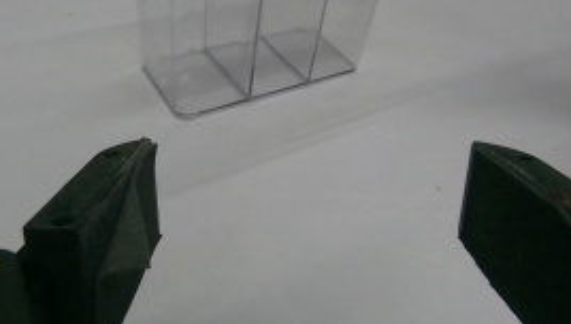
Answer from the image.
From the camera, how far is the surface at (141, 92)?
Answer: about 25.6 cm
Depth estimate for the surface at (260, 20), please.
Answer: about 22.6 cm
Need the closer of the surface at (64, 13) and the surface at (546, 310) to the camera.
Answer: the surface at (546, 310)
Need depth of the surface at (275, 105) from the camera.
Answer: about 26.6 cm
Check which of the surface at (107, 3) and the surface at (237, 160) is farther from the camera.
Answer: the surface at (107, 3)
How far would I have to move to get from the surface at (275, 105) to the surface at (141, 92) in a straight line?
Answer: about 7.6 cm
